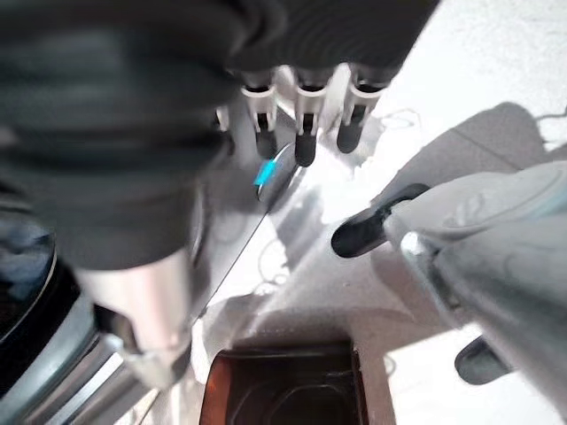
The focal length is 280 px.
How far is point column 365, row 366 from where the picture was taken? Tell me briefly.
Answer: From where the picture was taken, point column 365, row 366 is about 58.6 centimetres away.
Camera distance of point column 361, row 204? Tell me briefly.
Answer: Point column 361, row 204 is at a depth of 56.9 centimetres.
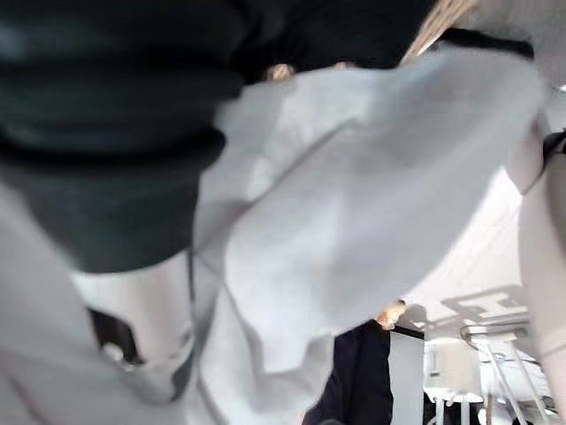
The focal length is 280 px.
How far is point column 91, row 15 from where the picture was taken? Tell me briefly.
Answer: From where the picture was taken, point column 91, row 15 is about 5.7 centimetres away.
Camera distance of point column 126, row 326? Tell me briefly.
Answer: Point column 126, row 326 is at a depth of 8.5 centimetres.
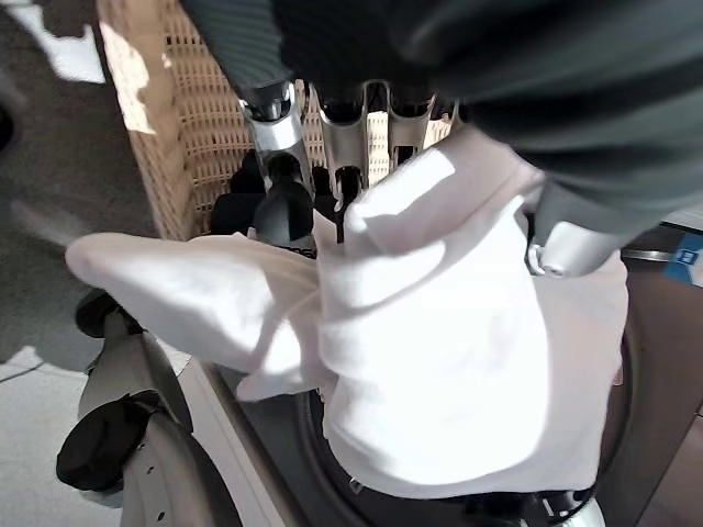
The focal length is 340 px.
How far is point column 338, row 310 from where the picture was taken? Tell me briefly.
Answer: From where the picture was taken, point column 338, row 310 is about 8.7 centimetres away.
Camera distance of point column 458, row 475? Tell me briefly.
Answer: Point column 458, row 475 is at a depth of 10.2 centimetres.
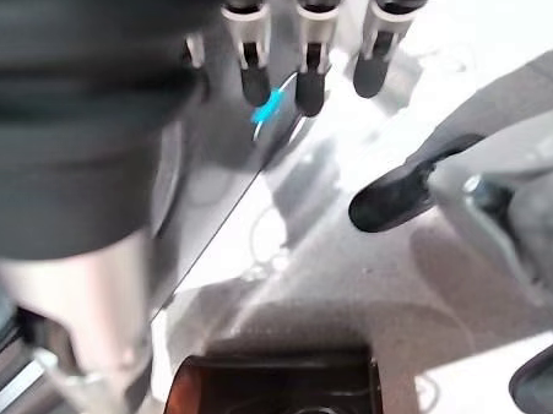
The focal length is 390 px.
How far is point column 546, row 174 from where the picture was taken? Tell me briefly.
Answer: From where the picture was taken, point column 546, row 174 is about 16.8 centimetres away.
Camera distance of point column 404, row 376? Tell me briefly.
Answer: Point column 404, row 376 is at a depth of 59.4 centimetres.
